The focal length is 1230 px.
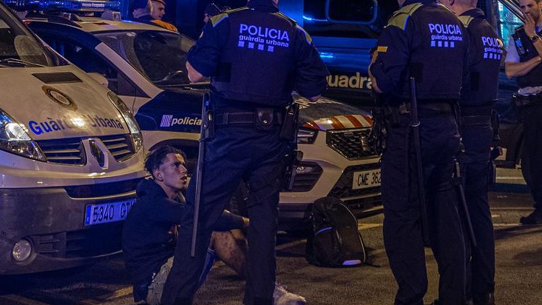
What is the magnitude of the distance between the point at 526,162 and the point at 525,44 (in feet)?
4.49

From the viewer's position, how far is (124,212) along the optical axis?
23.8 feet

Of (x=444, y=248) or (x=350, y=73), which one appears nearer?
(x=444, y=248)

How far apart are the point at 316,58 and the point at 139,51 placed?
3.34 meters

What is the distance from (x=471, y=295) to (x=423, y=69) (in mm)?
1385

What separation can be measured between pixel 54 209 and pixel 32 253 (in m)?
0.27

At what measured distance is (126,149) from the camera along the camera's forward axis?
752 centimetres

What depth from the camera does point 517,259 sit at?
8.44 meters

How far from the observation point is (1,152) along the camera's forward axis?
266 inches

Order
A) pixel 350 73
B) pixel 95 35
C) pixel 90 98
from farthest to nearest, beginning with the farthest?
pixel 350 73, pixel 95 35, pixel 90 98

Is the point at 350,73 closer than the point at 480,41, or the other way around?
the point at 480,41

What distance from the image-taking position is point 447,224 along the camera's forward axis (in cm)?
639

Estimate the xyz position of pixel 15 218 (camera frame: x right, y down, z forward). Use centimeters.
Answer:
(-138, 35, 670)

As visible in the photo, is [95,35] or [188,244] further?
[95,35]

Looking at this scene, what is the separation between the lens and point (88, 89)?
765 centimetres

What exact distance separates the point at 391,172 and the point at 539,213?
4143mm

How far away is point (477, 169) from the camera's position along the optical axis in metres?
6.80

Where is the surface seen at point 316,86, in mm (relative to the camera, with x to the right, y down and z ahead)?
(238, -350, 6483)

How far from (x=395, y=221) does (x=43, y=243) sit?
77.9 inches

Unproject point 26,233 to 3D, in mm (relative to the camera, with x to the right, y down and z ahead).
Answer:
(-1325, 440, 6749)

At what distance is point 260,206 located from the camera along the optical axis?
251 inches

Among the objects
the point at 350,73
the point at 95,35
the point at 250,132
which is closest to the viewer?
the point at 250,132

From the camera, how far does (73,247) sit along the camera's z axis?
6.97 metres
